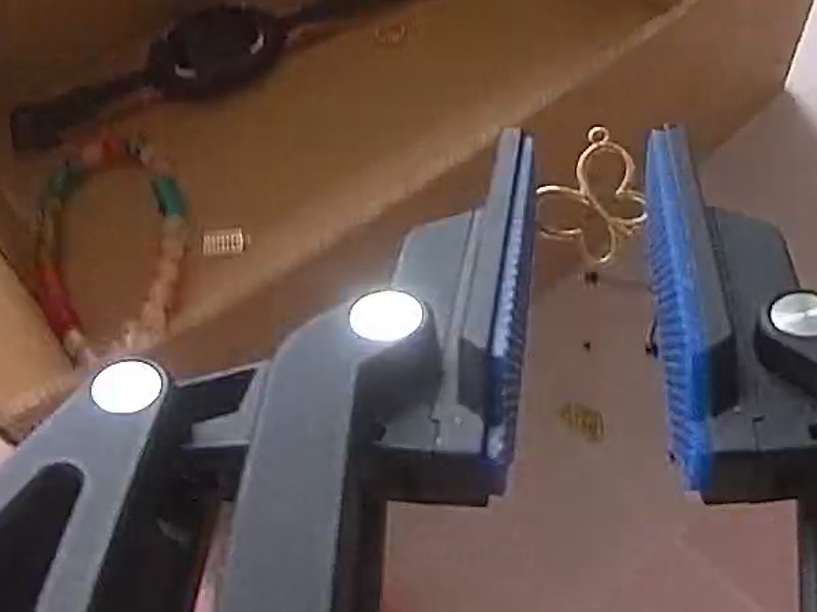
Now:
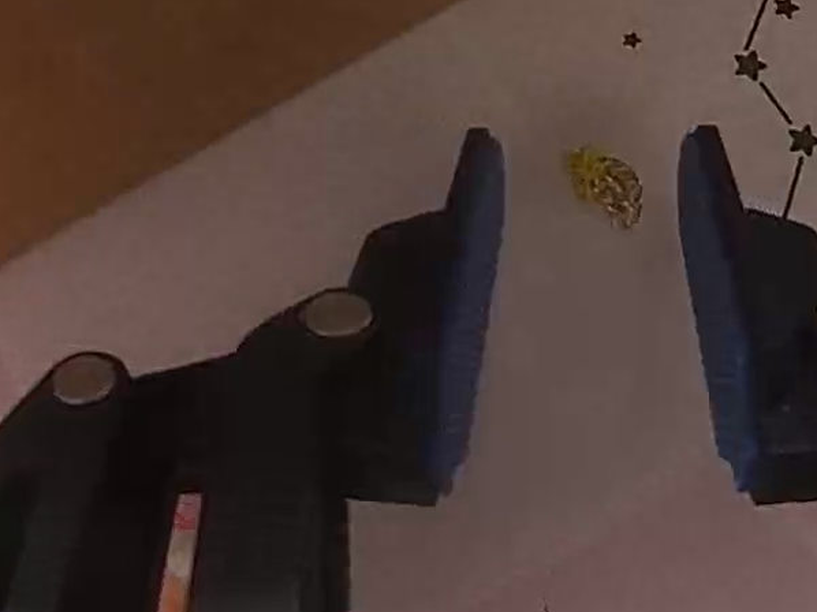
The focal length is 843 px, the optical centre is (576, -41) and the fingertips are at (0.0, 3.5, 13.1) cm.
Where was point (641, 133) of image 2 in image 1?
[599, 394]
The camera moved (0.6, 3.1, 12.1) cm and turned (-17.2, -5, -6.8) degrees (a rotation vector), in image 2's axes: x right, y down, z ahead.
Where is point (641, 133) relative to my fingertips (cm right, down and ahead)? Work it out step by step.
Same point in image 1: (599, 394)
Lens distortion: too large to triangulate
Estimated depth ≈ 13.9 cm
Right of the camera = (x - centre x) × depth / focal length = (641 - 576) × 13.9 / 843 = 1.1 cm
Down from the camera = (y - centre y) × depth / focal length = (133 - (-41)) × 13.9 / 843 = 2.9 cm
From the fingertips = (right, down, depth) - fingertips = (1.1, 2.9, 13.9) - (0.0, 3.5, 13.1) = (1.1, -0.6, 0.8) cm
Between the fingers? maybe
